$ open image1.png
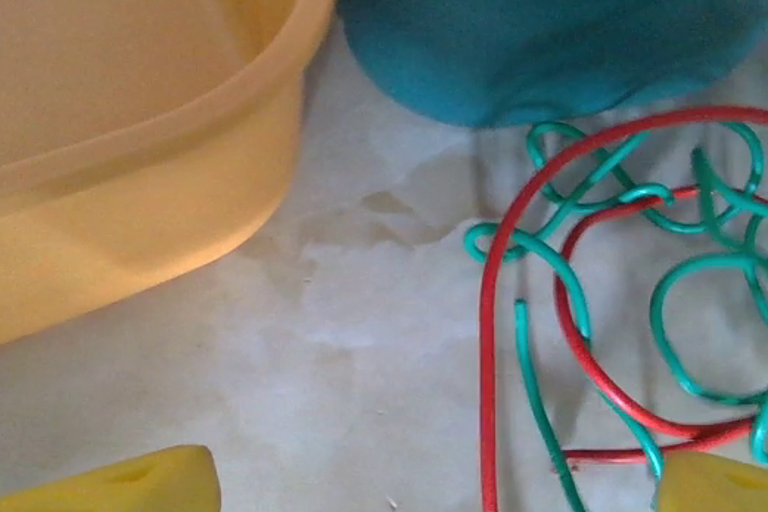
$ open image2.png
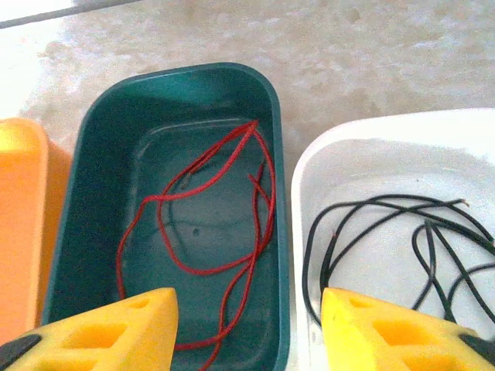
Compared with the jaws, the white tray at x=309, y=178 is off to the right.
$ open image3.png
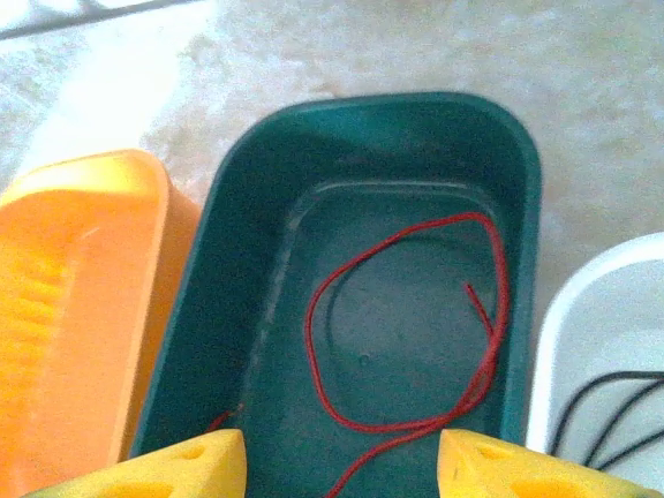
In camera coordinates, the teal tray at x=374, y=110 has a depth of 22.6 cm.
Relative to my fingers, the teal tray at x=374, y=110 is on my right.
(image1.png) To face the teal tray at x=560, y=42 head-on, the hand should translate 3.0 cm right and 6.0 cm up.
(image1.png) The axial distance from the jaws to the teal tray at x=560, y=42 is 8.1 cm.
